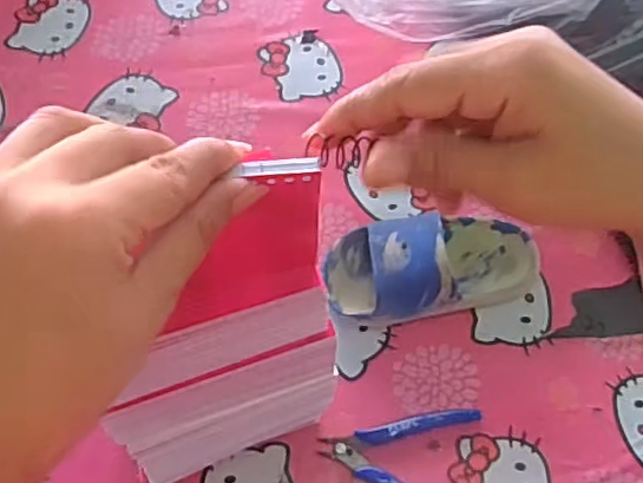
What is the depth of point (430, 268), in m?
0.521
